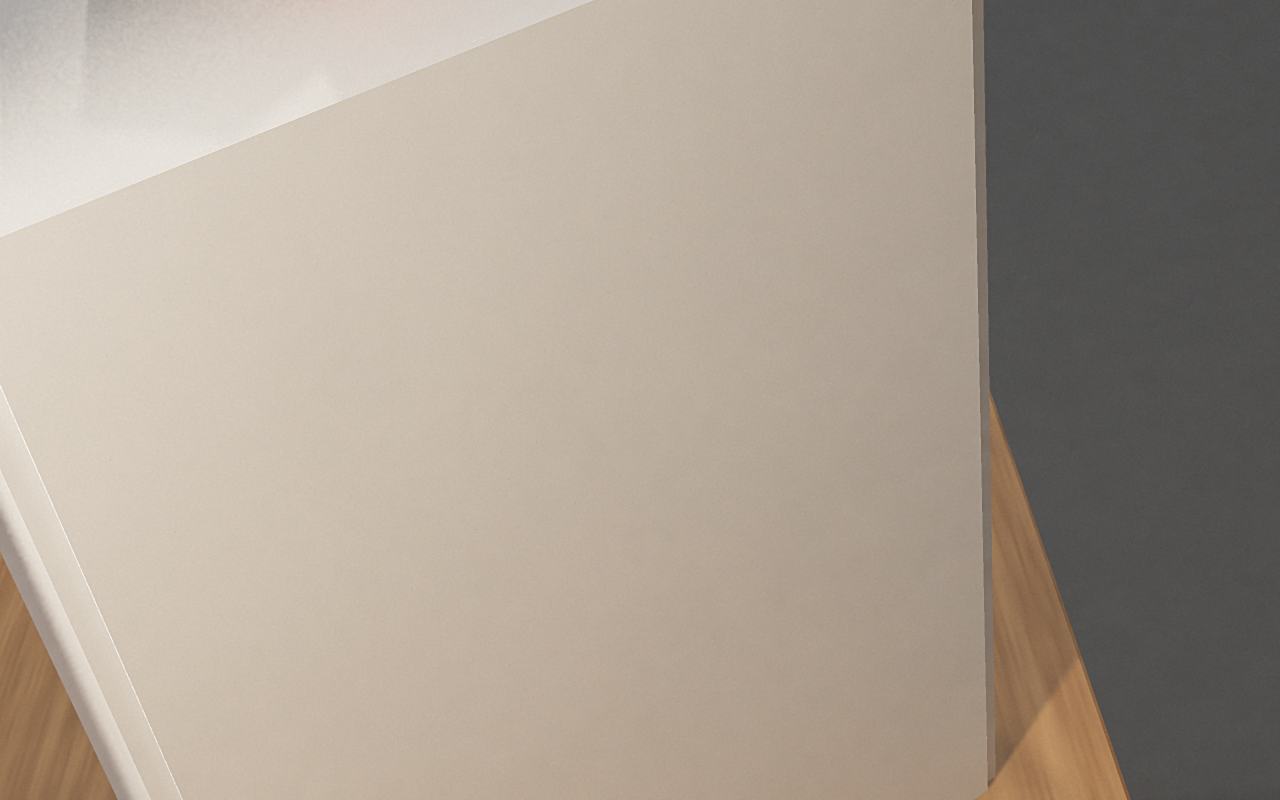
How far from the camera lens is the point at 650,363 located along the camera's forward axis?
542 mm

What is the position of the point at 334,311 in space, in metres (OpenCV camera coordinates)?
(-0.082, -0.024, 0.468)

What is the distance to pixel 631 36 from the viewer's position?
1.581 ft

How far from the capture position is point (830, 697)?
675 millimetres

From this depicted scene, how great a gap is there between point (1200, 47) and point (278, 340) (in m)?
2.556

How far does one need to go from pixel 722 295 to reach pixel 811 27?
0.284 ft

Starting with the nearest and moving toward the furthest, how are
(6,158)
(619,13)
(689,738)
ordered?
(6,158) → (619,13) → (689,738)

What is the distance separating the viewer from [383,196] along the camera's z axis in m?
0.460

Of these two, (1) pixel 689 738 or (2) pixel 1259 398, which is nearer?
(1) pixel 689 738

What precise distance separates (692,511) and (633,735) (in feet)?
0.300

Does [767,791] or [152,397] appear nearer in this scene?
[152,397]

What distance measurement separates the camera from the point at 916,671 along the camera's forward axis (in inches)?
27.56

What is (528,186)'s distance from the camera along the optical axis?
0.485 m

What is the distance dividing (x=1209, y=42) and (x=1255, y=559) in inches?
47.57

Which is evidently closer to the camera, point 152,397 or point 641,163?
point 152,397

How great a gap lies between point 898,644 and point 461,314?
0.273 m

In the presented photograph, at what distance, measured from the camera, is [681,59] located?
0.495 m

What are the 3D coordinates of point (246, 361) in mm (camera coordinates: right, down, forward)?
(-104, -10, 460)

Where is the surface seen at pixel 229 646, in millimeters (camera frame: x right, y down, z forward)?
(-118, 71, 499)

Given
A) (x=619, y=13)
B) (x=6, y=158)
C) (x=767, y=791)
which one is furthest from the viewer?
(x=767, y=791)

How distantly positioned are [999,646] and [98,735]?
0.423m

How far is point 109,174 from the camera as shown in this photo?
0.425 m

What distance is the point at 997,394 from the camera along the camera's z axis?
6.971 ft
